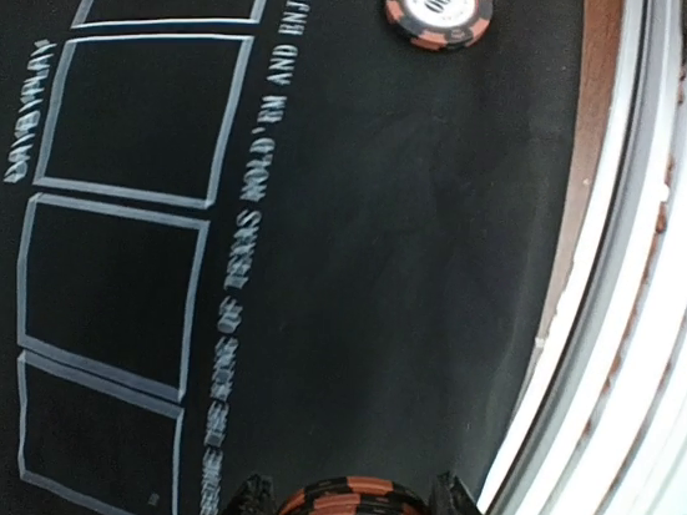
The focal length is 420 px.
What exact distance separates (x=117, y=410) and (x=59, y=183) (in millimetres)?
104

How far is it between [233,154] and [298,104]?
0.100ft

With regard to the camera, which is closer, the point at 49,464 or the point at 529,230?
the point at 529,230

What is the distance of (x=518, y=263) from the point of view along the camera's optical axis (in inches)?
5.44

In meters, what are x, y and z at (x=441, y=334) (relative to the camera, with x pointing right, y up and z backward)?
(0.035, -0.027, -0.143)

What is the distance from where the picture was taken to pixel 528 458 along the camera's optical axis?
0.146 m

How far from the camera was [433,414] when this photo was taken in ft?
0.469

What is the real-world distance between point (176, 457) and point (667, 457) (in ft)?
0.732

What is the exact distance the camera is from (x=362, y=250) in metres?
0.147

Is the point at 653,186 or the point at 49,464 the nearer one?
the point at 653,186

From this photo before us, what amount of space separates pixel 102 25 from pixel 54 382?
16.8 cm

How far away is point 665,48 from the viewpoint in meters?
0.137

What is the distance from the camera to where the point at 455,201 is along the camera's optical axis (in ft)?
0.469

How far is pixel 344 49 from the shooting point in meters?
0.146

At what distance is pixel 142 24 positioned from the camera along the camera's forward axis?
0.501 feet

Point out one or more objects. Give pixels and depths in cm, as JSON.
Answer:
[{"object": "mat", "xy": [374, 220], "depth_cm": 14.7}]

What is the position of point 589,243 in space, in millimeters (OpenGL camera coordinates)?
(94, 6, -143)
